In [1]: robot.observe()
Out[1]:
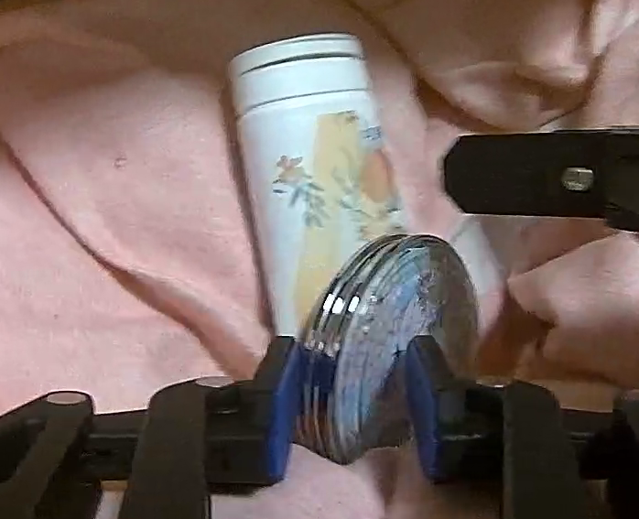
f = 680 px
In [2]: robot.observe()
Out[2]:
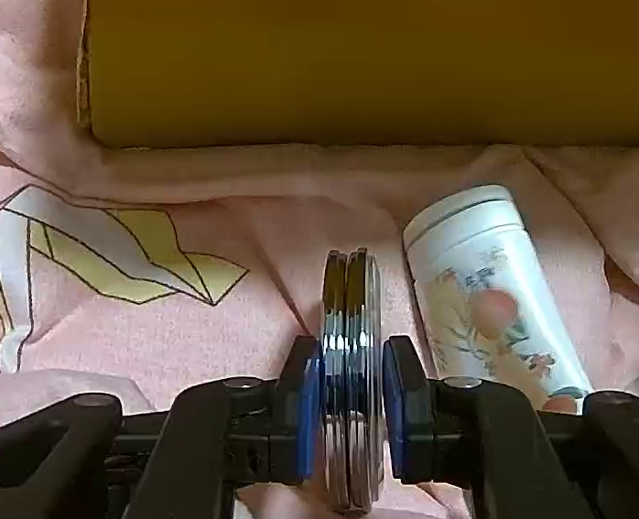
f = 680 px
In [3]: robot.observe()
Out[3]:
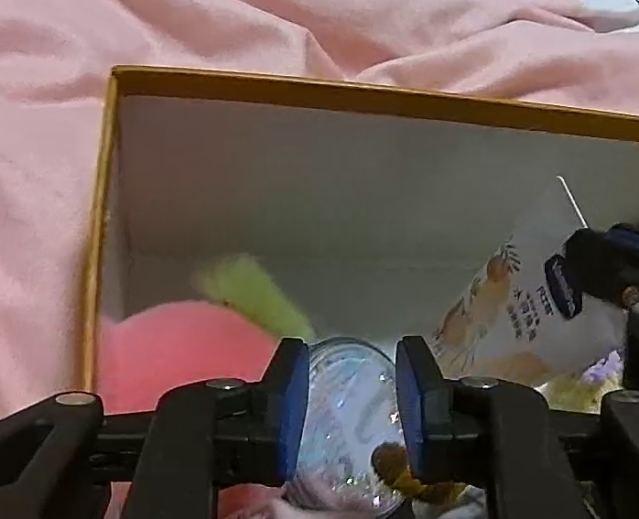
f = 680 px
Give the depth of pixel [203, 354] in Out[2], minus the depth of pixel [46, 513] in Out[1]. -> 5 in.
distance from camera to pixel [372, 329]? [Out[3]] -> 12 in.
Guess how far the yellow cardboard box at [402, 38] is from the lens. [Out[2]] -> 7 in.
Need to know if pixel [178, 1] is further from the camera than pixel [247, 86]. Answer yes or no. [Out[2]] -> No.
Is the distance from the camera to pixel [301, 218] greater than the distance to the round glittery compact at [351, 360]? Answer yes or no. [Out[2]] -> Yes.
